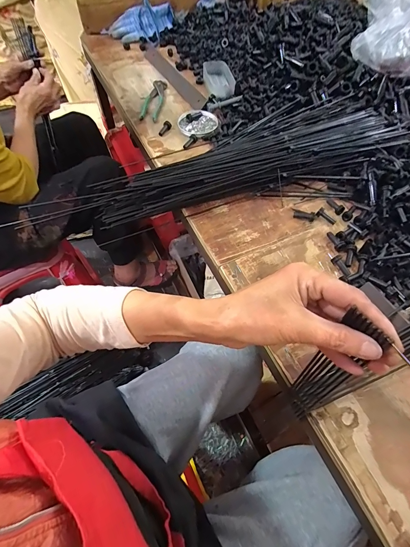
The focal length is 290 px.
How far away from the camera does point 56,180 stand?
2.352 feet

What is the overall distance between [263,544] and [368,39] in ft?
3.31

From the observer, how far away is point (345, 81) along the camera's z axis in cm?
68.6

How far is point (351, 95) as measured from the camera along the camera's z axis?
2.206 ft

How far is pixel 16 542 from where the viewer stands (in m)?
0.16

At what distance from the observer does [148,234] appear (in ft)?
4.00

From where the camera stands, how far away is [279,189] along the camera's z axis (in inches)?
22.23

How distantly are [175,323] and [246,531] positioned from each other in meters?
0.34

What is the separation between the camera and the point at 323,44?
0.79 meters

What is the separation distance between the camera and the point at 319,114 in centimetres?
64.0

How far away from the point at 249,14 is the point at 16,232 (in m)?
0.86

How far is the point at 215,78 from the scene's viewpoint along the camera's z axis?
29.51 inches

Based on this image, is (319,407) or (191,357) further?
(191,357)

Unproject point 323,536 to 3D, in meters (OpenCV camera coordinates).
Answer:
(0.152, 0.336, 0.362)

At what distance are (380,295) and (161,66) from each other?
80.8 centimetres

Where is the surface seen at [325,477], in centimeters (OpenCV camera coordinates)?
(16.9, 28.8, 40.2)

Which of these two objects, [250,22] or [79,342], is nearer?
[79,342]

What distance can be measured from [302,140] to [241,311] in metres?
0.47

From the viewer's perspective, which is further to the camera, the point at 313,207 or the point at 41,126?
the point at 41,126

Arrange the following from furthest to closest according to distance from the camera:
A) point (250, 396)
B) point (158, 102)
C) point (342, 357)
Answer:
point (158, 102) → point (250, 396) → point (342, 357)

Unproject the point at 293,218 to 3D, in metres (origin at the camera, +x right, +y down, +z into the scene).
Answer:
(0.164, -0.100, 0.541)

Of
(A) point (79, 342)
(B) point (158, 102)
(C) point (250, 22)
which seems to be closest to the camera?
(A) point (79, 342)

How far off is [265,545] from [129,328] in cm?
34.1
